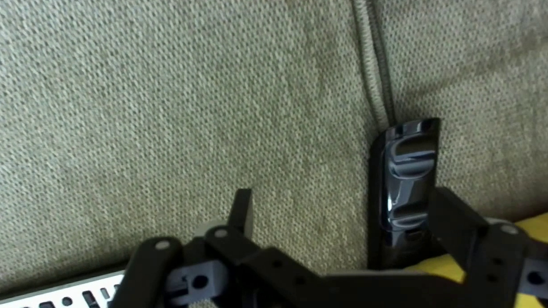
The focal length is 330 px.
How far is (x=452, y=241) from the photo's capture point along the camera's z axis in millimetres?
135

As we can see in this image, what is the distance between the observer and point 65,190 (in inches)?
7.92

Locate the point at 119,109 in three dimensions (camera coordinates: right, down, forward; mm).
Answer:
(-88, -25, 190)

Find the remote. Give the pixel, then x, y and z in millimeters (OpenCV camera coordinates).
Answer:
(406, 190), at (88, 25, 216)

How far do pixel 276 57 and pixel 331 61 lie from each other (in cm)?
3.5

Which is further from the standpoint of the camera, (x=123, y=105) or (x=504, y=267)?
(x=123, y=105)

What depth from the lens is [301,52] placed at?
7.63 inches

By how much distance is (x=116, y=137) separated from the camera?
19.5cm

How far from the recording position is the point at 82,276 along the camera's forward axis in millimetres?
212

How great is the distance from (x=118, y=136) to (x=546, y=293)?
8.30 inches

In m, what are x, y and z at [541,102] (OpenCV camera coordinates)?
(0.174, -0.033, 0.211)

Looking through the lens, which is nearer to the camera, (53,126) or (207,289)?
(207,289)

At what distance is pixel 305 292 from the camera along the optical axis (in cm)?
8.0

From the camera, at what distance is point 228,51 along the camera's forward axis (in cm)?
18.7

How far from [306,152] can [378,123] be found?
5.3cm

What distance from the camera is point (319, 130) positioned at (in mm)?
212

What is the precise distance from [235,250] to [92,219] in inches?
5.78

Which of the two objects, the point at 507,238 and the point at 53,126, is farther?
the point at 53,126
